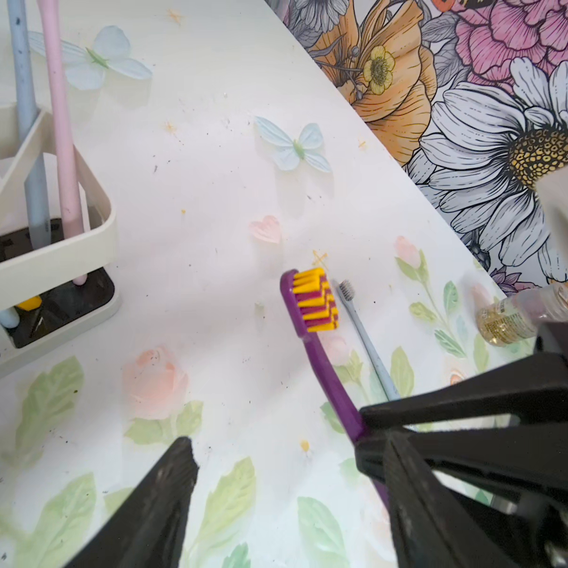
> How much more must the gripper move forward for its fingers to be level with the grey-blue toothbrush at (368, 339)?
About 8.2 inches, forward only.
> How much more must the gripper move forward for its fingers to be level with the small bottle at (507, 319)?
About 10.4 inches, forward only.
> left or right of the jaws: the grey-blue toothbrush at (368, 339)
right
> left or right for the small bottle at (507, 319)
Right.
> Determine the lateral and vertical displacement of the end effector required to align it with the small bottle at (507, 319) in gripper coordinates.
To center the small bottle at (507, 319) on the tool axis, the gripper moves 10.5 inches to the right and 5.3 inches down.
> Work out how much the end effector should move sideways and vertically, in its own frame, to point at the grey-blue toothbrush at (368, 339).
Go 3.2 inches to the right and 4.8 inches down.
